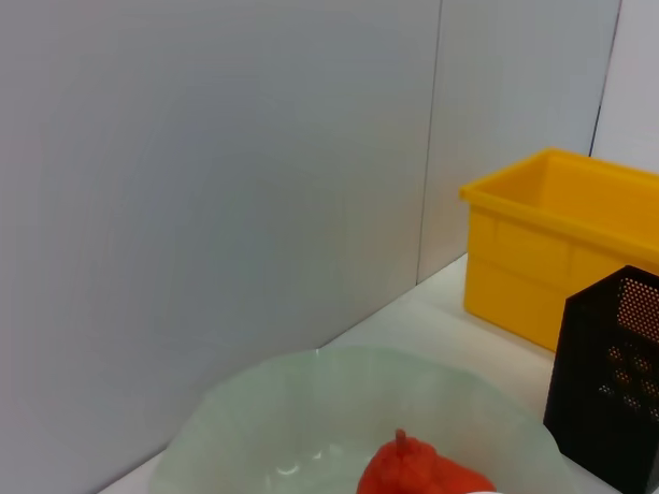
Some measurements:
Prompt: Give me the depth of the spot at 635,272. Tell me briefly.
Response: It's about 42.6 cm away.

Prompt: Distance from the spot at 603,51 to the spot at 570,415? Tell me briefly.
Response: Just about 54.0 cm.

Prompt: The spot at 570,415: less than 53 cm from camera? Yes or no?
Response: yes

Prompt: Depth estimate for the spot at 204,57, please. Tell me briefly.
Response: The depth is 35.3 cm.

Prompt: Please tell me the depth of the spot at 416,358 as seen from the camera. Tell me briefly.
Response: I'd estimate 43.1 cm.

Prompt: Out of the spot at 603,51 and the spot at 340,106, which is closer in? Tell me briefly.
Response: The spot at 340,106, I think.

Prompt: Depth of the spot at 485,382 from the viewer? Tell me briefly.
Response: It's about 40.0 cm away.

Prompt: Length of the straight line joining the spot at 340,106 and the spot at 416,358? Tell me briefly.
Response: I get 17.8 cm.

